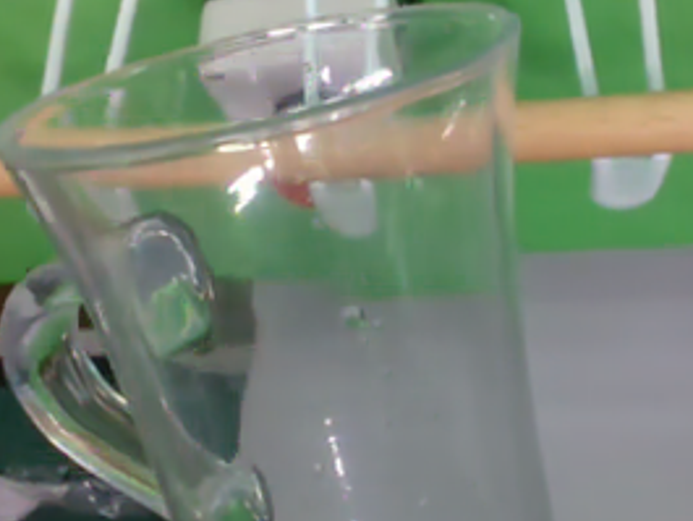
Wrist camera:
Query: what is distance of point (642, 341) to the camera
Tell me briefly.
Result: 72 cm from the camera.
Query: what is distance of point (670, 69) to the camera
Tell me briefly.
Result: 49 cm from the camera.
Query: what is distance of point (532, 197) to the camera
Tell me briefly.
Result: 57 cm from the camera.
Query: what is distance of point (1, 383) to the camera
Tell me briefly.
Result: 97 cm from the camera.
Query: what is distance of point (87, 511) to the camera
Tell me briefly.
Result: 116 cm from the camera.
Query: what is distance of point (657, 281) to the camera
Tell me briefly.
Result: 73 cm from the camera.
Query: Tell me the distance from the viewpoint to point (662, 396). Answer in a sentence.
Result: I'd estimate 70 cm.
Query: Compute the norm of the vector from point (532, 197) to point (662, 396). Answer in a sentence.
Result: That's roughly 20 cm.
